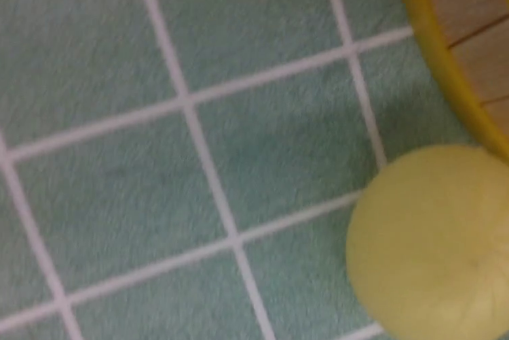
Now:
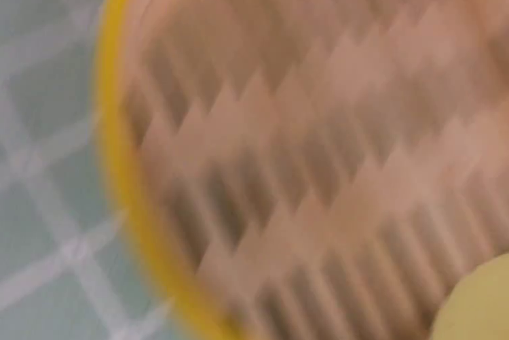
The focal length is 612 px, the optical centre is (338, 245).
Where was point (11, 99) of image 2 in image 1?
out of view
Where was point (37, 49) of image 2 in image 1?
out of view
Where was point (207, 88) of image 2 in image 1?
out of view
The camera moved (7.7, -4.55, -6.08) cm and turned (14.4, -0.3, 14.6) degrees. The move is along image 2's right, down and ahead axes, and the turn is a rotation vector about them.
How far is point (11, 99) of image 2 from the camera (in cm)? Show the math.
Match in image 1: out of view, so can't triangulate
Estimated depth ≈ 25.7 cm
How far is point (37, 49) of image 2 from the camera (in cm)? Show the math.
Match in image 1: out of view, so can't triangulate
Estimated depth ≈ 26.2 cm
